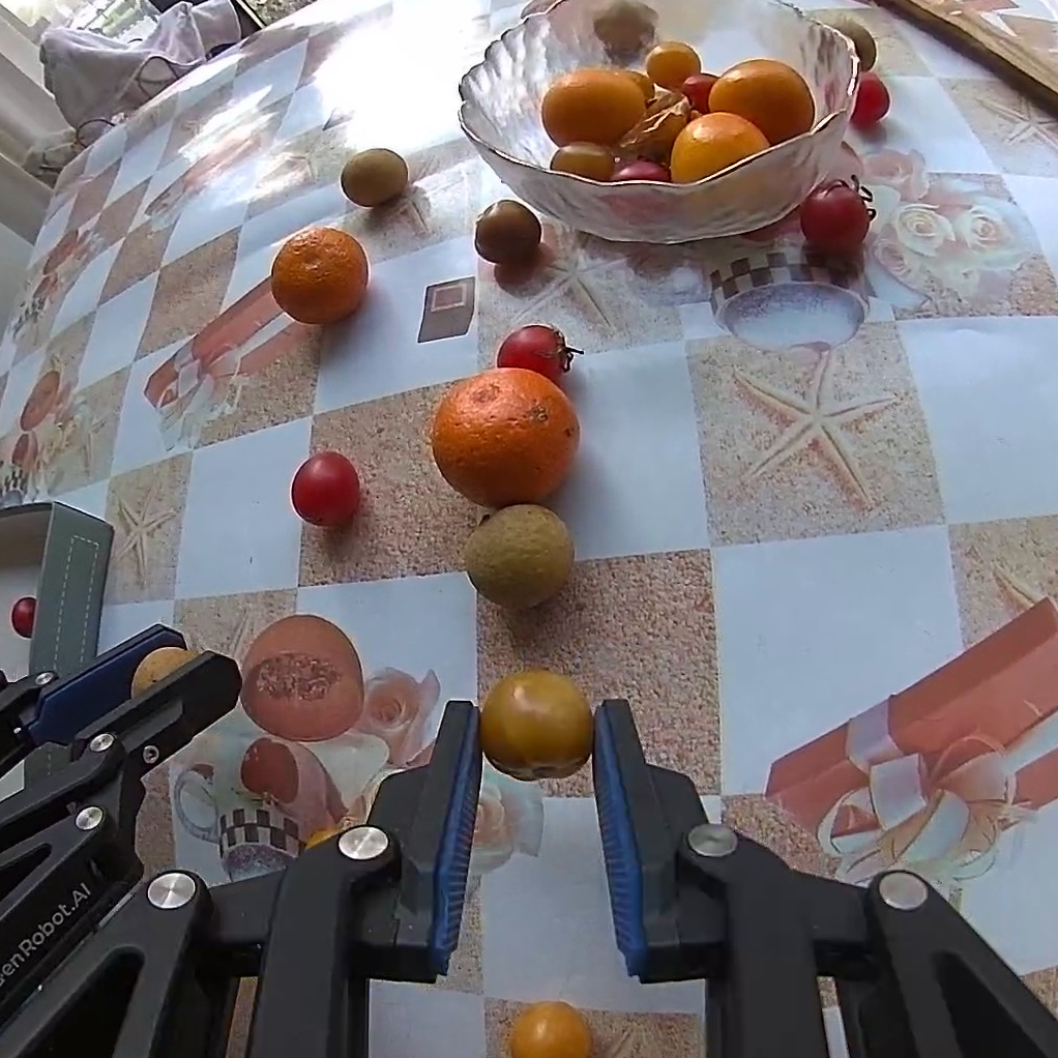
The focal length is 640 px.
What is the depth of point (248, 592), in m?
0.210
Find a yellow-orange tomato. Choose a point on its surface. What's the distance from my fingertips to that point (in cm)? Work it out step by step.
Where the fingertips would meet: pixel (538, 737), depth ≈ 12.9 cm
Yellow-orange tomato: pixel (536, 723), depth ≈ 11.0 cm
Ahead = object depth - fingertip depth = 11.0 - 12.9 = -1.9 cm
Right of the fingertips ≈ 0.0 cm
Down from the fingertips ≈ -0.8 cm
Distance = √(ahead² + right² + down²) = √((-1.9)² + 0.0² + (-0.8)²) = 2.1 cm
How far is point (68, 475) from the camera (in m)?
0.274
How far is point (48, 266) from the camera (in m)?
0.370
